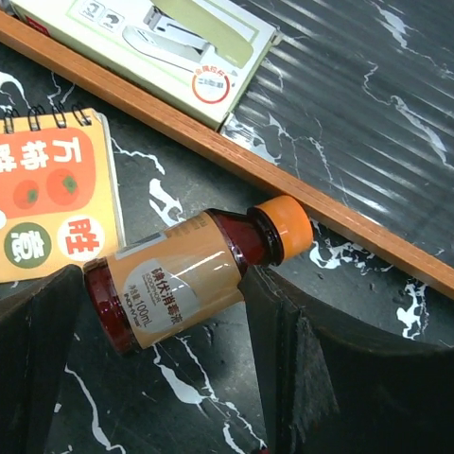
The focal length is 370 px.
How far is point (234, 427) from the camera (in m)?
0.18
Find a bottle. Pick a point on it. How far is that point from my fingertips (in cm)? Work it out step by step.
Where the fingertips would meet: pixel (163, 272), depth ~ 14.9 cm
Bottle: pixel (168, 281), depth ~ 14.1 cm
Forward = object depth - fingertip depth = 14.1 - 14.9 = -0.8 cm
Right of the fingertips ~ 0.3 cm
Down from the fingertips ~ 0.2 cm
Distance = sqrt(forward**2 + right**2 + down**2) = sqrt((-0.8)**2 + 0.3**2 + 0.2**2) = 0.9 cm
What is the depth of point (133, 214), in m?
0.19
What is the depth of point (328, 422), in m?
0.07
